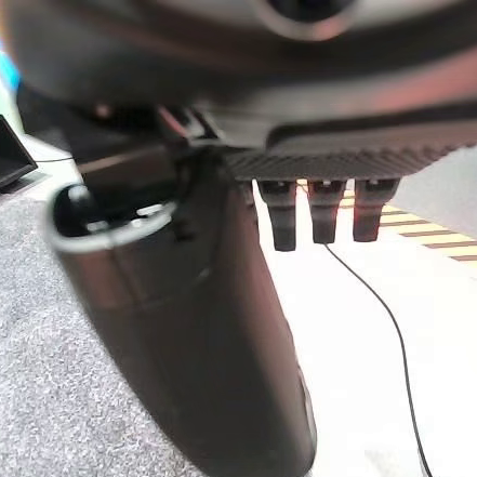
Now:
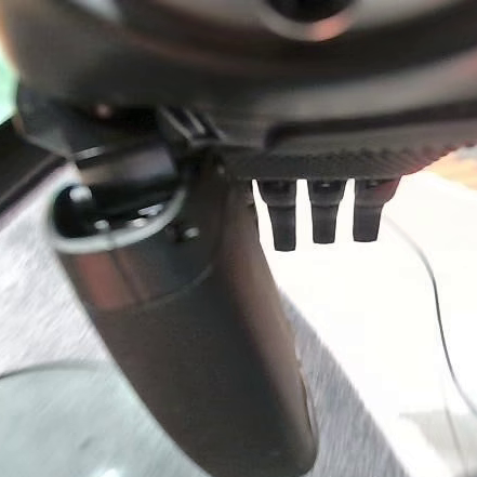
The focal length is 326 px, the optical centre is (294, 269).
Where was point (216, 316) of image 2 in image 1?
on the gripper
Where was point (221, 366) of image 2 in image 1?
on the gripper
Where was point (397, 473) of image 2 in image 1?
out of view
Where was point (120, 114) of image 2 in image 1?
on the gripper
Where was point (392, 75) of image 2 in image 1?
on the gripper
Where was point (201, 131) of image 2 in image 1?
on the gripper
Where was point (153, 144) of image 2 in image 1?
on the gripper
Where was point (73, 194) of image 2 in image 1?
on the gripper
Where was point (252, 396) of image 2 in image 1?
on the gripper
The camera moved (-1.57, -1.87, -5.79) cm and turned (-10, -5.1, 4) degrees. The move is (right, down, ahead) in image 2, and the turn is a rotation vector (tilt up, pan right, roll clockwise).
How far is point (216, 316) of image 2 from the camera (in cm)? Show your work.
Same point in image 1: it moves with the camera, so can't triangulate
Estimated depth ≈ 6.0 cm
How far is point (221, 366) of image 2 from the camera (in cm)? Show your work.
Same point in image 1: it moves with the camera, so can't triangulate
Estimated depth ≈ 6.4 cm
